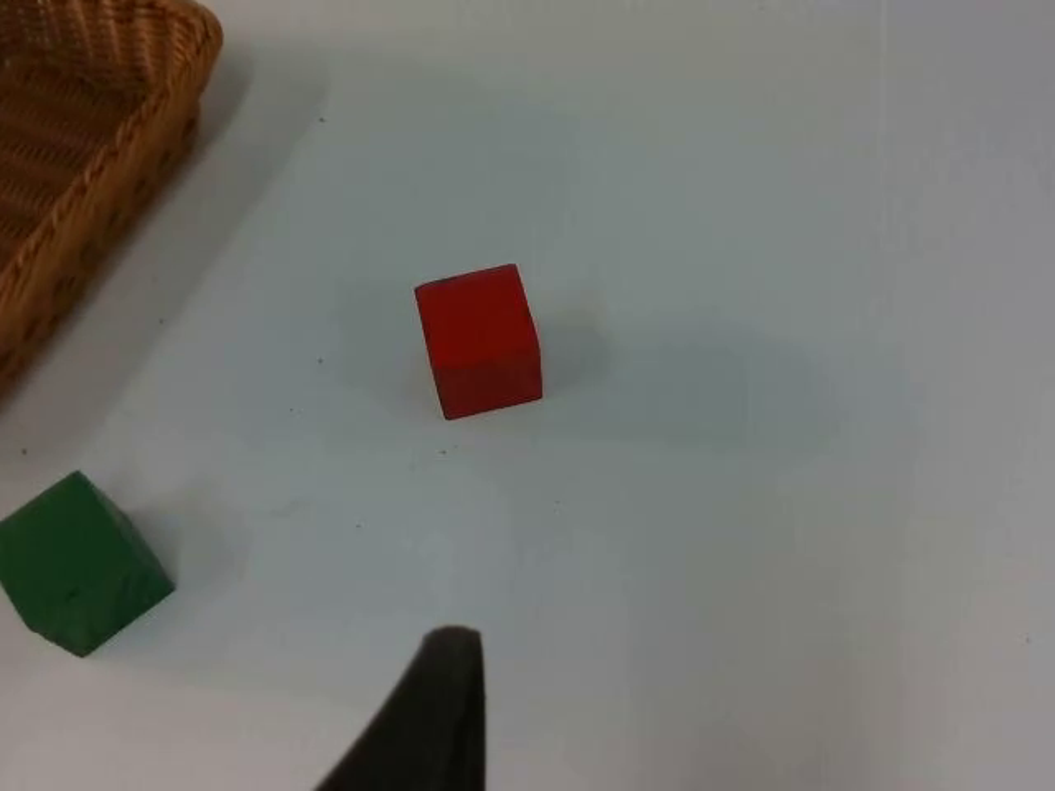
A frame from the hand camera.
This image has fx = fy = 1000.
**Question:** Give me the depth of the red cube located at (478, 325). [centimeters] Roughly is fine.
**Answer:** 45 centimeters.

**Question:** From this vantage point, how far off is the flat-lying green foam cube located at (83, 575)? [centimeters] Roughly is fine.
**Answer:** 40 centimeters.

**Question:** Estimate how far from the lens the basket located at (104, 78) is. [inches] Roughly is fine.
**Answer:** 23 inches.

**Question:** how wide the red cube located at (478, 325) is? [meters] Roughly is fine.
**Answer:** 0.05 meters.

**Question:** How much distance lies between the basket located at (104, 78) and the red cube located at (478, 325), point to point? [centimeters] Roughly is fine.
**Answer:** 31 centimeters.

